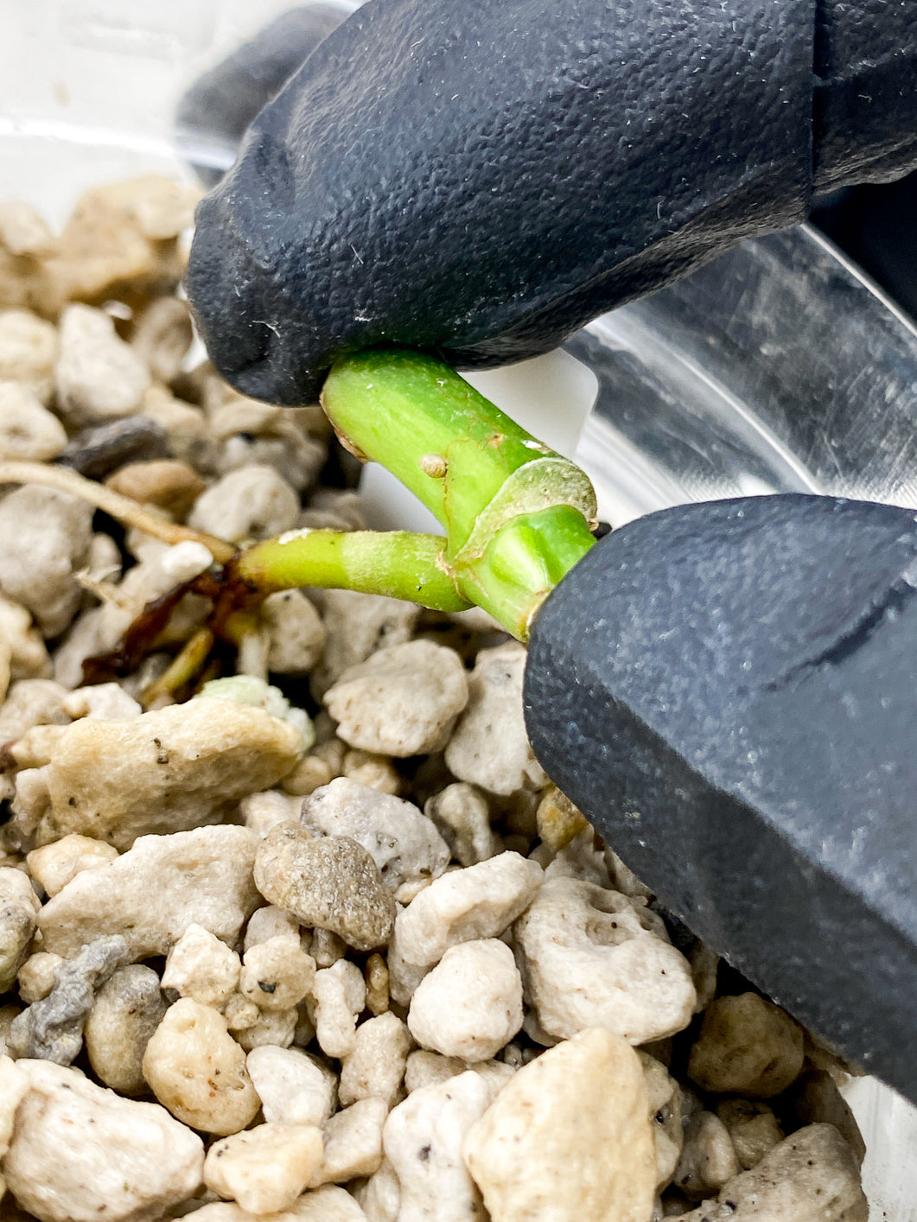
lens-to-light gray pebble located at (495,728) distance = 13.5 cm
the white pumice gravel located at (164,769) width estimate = 0.9 cm
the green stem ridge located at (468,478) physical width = 0.9 cm
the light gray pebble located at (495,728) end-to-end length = 1.2 cm
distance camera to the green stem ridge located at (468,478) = 12.3 cm
